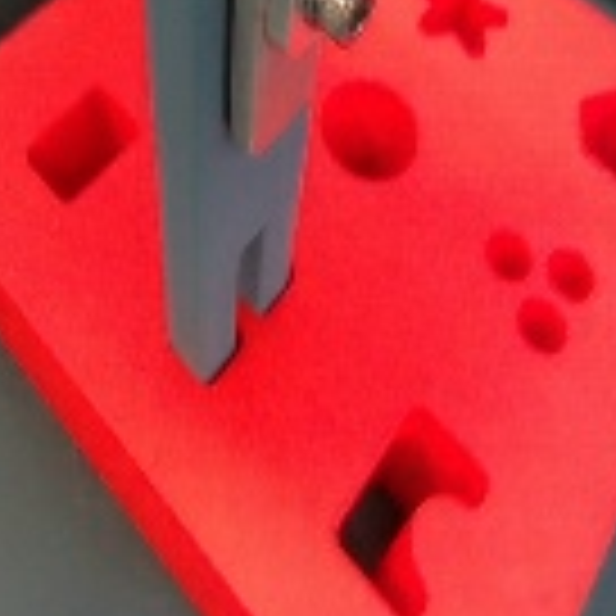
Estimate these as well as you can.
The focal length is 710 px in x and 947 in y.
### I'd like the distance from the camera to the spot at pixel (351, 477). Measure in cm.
20.5

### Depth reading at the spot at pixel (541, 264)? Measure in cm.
24.5

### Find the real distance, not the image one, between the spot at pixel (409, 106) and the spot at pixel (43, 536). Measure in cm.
17.1

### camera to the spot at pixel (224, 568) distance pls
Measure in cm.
18.9

